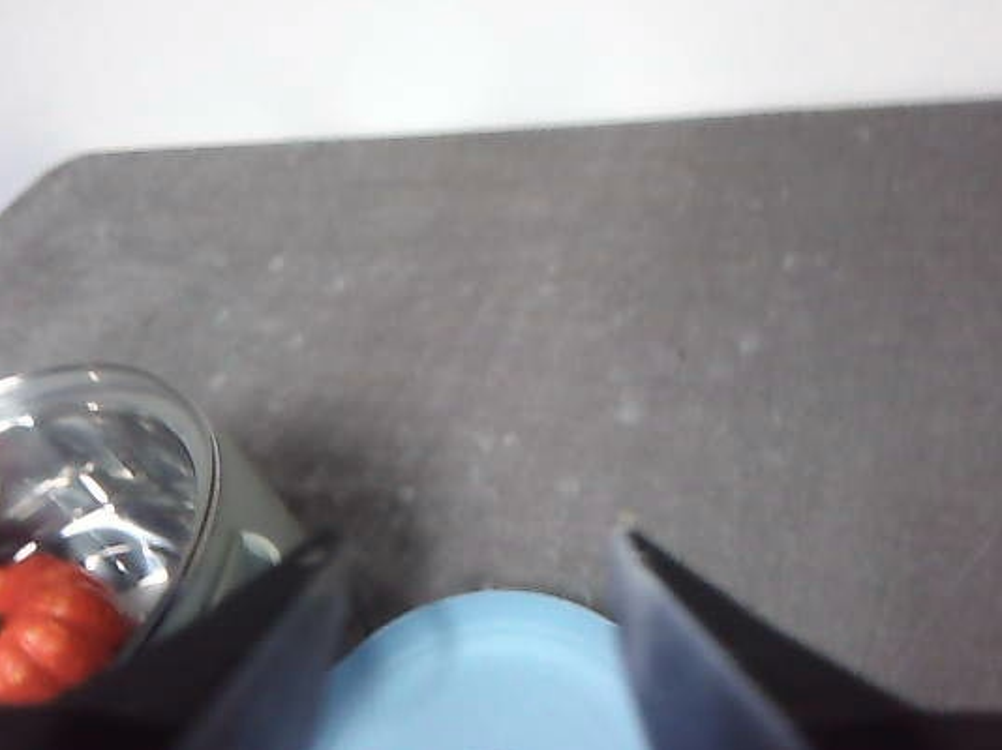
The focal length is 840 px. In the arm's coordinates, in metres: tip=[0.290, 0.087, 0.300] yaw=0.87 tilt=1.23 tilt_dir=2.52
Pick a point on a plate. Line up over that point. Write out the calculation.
Plate: pixel (464, 726)
Where the gripper would land: below the picture
Offset right in the picture ≈ -0.065 m
Offset up in the picture ≈ 0.115 m
Picture right, in the arm's axes = (cos(yaw), sin(yaw)) = (cos(0.87), sin(0.87)) = (0.645, 0.764)
Picture up, in the arm's axes = (-sin(yaw), cos(yaw)) = (-0.764, 0.645)
Move = offset right × picture right + offset up × picture up = -0.065 × (0.645, 0.764) + 0.115 × (-0.764, 0.645) = (-0.130, 0.025) m
Target = tip + move = (0.290, 0.087) + (-0.130, 0.025) = (0.160, 0.112) m
Distance to move = √((-0.130)² + 0.025²) = 0.132 m
Lined up already (within 0.02 m)? 0.132 ≥ 0.02, so no
